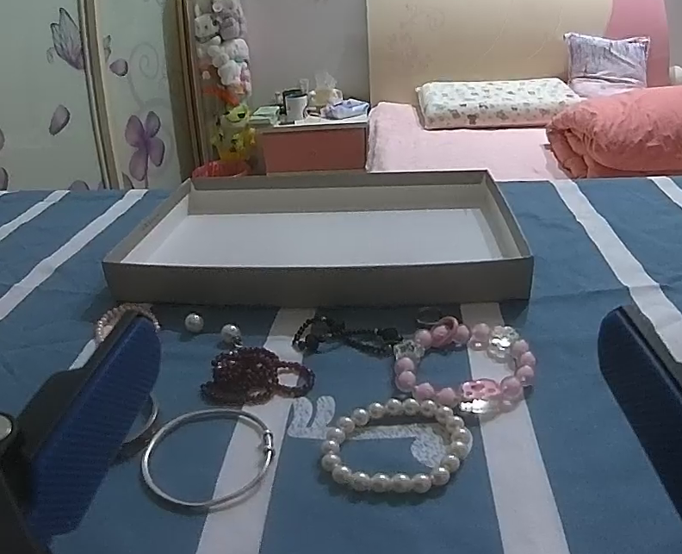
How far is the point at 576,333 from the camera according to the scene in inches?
12.56

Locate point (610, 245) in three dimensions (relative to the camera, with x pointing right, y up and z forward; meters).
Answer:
(0.232, 0.019, 0.417)

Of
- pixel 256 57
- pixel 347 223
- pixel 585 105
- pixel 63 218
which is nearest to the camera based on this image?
pixel 347 223

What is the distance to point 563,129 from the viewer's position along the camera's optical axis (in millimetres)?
1476

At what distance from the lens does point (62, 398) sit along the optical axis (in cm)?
7.9

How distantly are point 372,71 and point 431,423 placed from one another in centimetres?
217.4

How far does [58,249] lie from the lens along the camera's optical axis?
1.594ft

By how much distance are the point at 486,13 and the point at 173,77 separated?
1444 millimetres

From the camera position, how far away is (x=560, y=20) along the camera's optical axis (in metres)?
2.016

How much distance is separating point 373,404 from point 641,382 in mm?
202

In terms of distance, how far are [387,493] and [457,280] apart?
169 millimetres

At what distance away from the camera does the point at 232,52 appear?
6.870 ft

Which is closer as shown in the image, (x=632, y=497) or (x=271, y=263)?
(x=632, y=497)

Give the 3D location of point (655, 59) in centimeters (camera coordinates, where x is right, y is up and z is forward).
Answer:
(149.1, 97.0, 201.7)

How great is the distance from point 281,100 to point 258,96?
0.116m

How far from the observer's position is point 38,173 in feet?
4.338

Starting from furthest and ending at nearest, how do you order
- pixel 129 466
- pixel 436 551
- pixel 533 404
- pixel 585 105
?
pixel 585 105, pixel 533 404, pixel 129 466, pixel 436 551

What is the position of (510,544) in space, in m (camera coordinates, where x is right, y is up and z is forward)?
(0.068, -0.118, 0.198)

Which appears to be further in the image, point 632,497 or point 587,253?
point 587,253

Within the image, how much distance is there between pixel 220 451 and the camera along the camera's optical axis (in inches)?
10.29

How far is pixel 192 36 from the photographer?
2236 millimetres

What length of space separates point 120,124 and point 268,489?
180.5cm

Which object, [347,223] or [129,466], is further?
[347,223]
